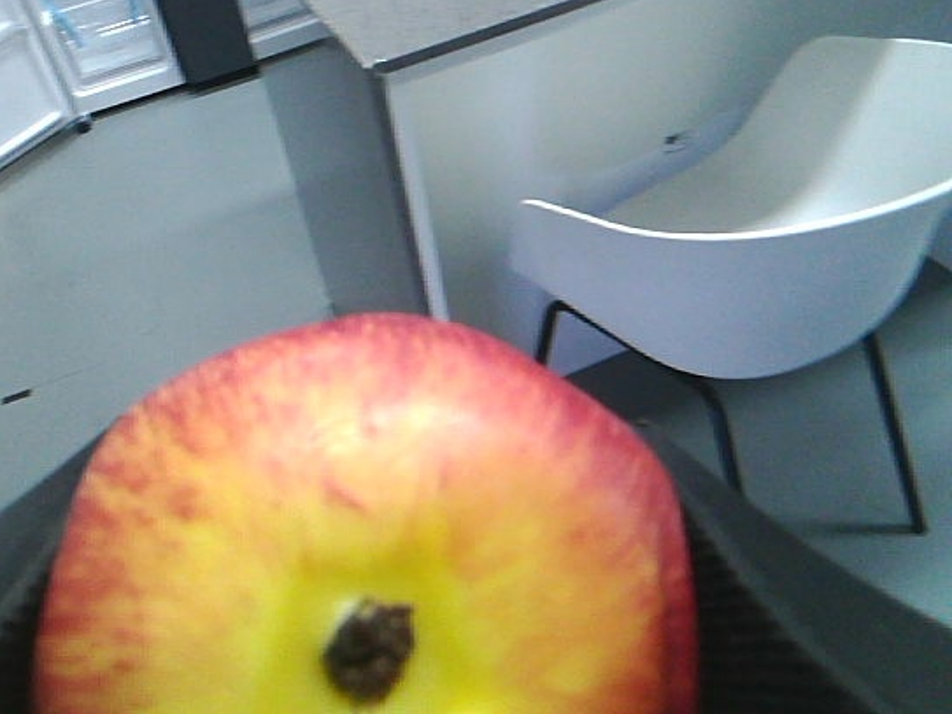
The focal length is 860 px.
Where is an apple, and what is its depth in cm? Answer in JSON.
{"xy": [365, 513], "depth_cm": 8.1}
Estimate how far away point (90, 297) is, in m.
2.173
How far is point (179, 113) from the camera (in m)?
2.863
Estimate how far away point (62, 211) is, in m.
2.524
